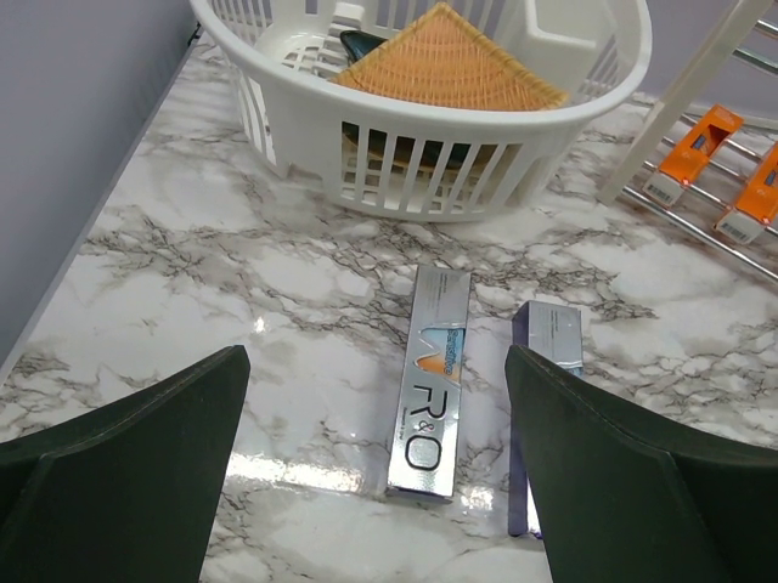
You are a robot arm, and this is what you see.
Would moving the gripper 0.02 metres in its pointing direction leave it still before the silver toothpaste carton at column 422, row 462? yes
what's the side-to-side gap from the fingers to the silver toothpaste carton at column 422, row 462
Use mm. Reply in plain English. To line the gripper up with the silver toothpaste carton at column 422, row 462, it needs to move 28 millimetres to the right.
